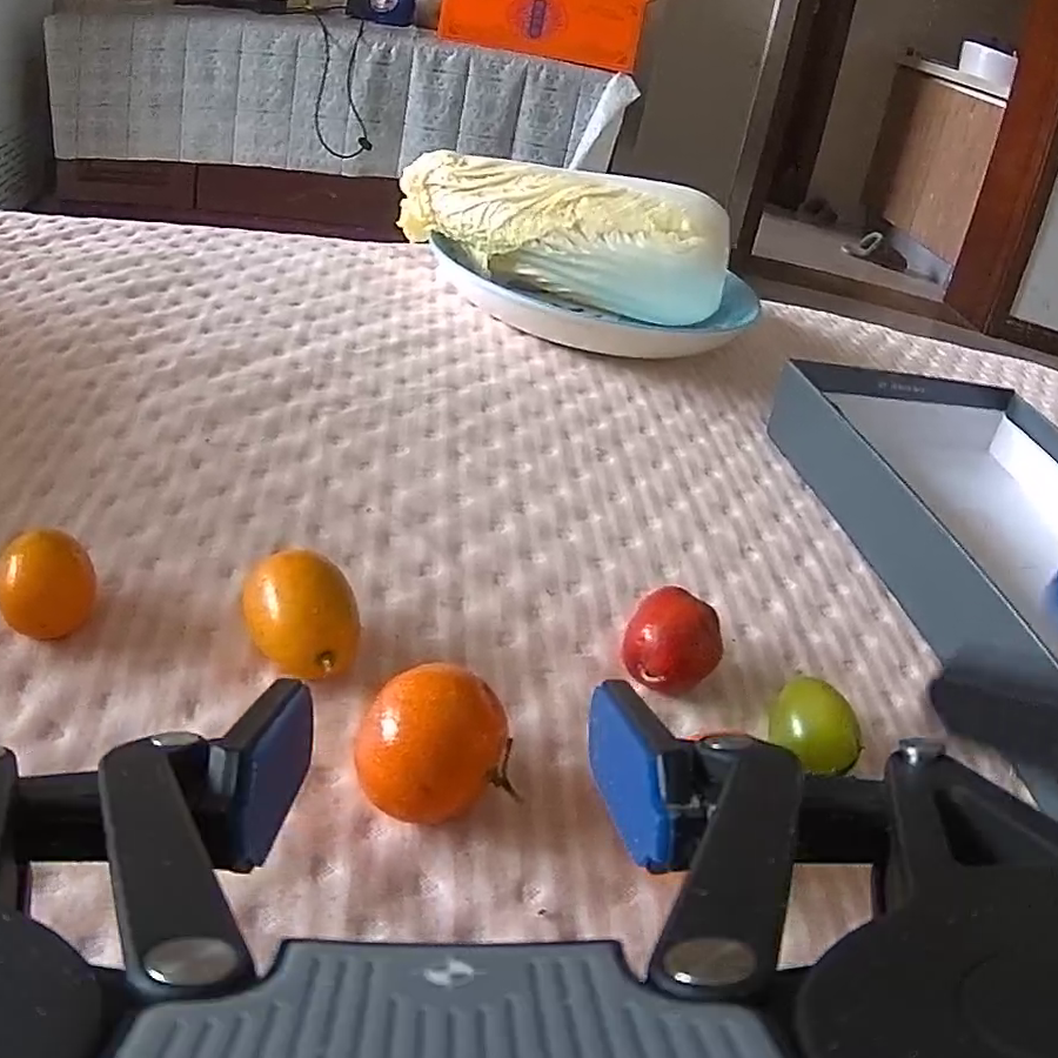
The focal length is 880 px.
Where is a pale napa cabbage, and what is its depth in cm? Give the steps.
Location: (641, 248)
Edges: (403, 197), (727, 268)
Apparent span = √((727 − 403)² + (268 − 197)²) = 332 px
Physical span ≈ 19.6 cm
Distance = focal length × physical span ÷ apparent span = 880 × 19.6 ÷ 332 = 52.0 cm
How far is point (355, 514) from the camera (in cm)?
32.1
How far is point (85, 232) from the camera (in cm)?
52.2
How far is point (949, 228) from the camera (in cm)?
277.5
